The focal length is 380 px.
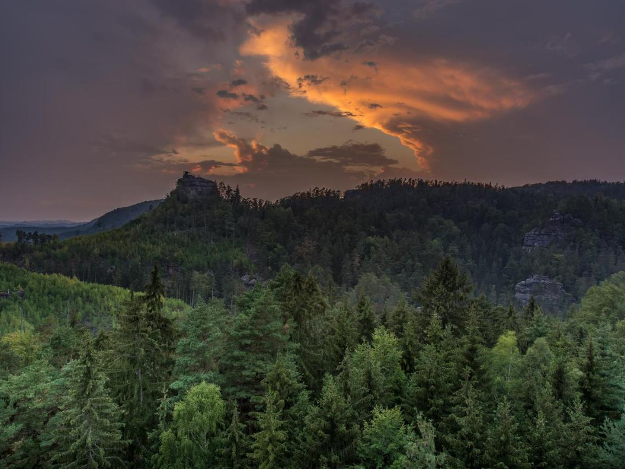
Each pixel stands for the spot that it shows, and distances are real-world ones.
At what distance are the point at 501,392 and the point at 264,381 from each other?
21.9m

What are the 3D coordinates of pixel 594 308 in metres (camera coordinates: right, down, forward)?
(53.21, 14.09, 71.81)

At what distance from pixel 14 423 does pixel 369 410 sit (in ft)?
89.6

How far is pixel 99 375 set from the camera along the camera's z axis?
25823mm

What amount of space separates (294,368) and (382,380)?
7755 mm

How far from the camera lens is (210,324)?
32.5m

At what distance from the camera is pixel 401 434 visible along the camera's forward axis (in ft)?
83.8

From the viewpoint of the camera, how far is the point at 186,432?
2664 cm

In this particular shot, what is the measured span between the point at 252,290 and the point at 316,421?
23.8 metres

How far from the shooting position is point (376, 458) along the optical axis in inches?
1028

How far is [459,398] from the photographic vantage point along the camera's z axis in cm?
2576

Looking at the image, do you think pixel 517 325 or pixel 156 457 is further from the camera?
pixel 517 325

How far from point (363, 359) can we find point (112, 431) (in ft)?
66.0

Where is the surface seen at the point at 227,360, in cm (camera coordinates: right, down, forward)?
(-736, 1101, 3284)

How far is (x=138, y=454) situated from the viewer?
103 feet

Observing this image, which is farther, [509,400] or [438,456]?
[509,400]

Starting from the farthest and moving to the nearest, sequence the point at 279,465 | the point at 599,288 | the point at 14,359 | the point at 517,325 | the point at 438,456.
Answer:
the point at 599,288 > the point at 517,325 > the point at 14,359 > the point at 279,465 > the point at 438,456

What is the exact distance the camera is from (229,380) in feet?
108

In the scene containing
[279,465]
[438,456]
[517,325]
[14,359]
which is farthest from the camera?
[517,325]

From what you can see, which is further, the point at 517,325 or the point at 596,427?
the point at 517,325

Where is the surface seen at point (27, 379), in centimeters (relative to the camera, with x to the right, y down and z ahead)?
(-2309, 1180, 3081)

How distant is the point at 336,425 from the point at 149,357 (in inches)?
666

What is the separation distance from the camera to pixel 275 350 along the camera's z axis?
114ft
